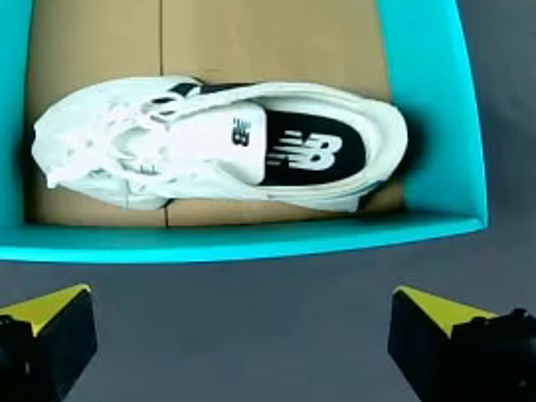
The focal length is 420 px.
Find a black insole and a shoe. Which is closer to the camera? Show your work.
Black insole: at (313, 149), depth ≈ 31.3 cm
Shoe: at (127, 141), depth ≈ 28.2 cm
Comparison: 28.2 < 31.3
Closer: shoe
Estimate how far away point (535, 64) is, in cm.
37.1
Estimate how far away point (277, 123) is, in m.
0.31
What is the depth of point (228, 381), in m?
0.34
